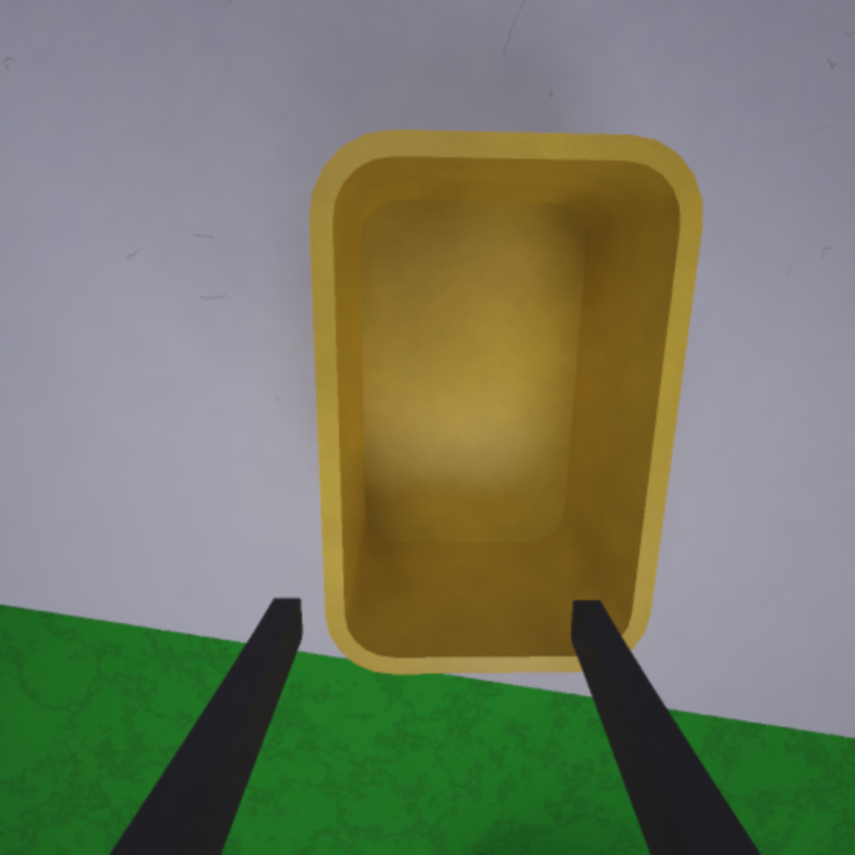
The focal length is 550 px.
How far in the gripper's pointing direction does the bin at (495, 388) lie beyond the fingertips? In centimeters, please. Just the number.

11.2

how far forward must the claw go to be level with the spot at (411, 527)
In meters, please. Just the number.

0.111

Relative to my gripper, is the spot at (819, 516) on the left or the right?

right

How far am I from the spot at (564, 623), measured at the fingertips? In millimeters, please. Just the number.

75

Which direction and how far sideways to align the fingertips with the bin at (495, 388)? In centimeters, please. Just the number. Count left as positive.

-2.7

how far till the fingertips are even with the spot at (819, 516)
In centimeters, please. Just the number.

12.4

